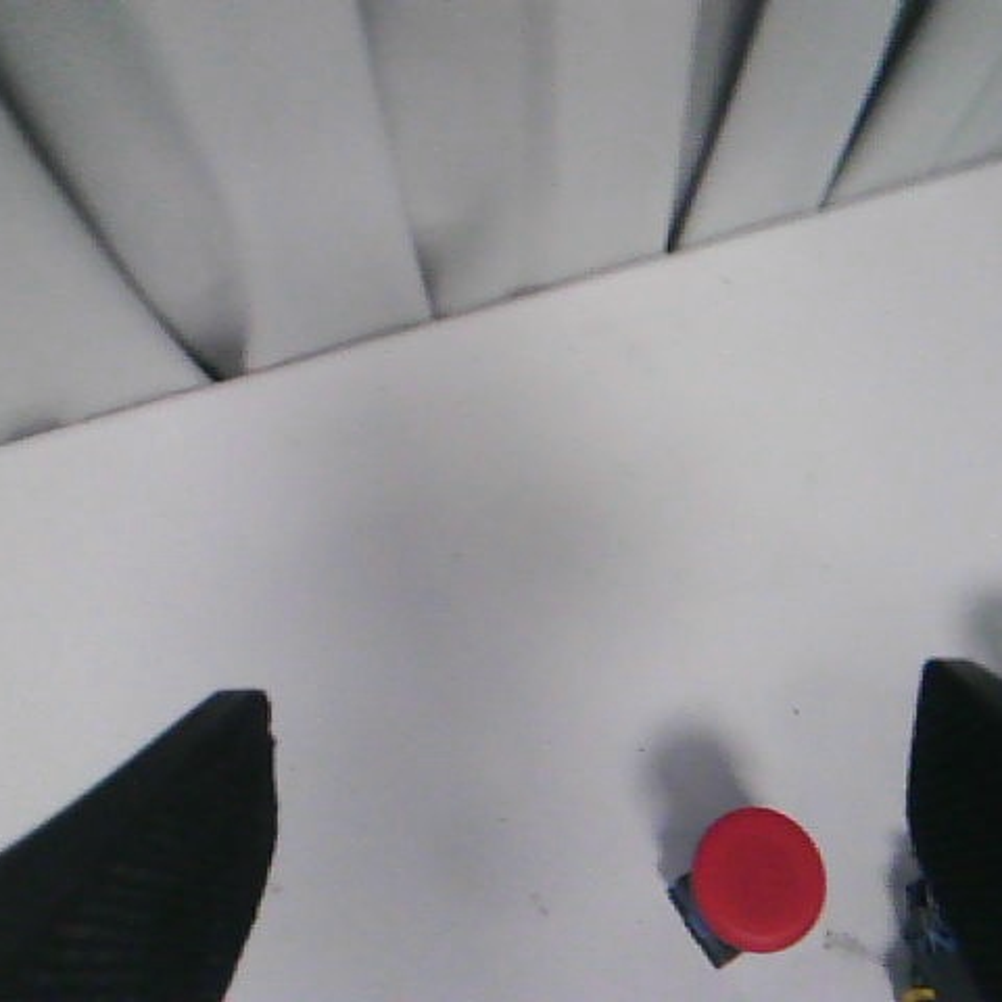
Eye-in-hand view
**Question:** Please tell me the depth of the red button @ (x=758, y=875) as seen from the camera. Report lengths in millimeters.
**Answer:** Depth: 275 millimeters.

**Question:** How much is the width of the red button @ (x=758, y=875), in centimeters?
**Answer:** Somewhere near 3.6 centimeters.

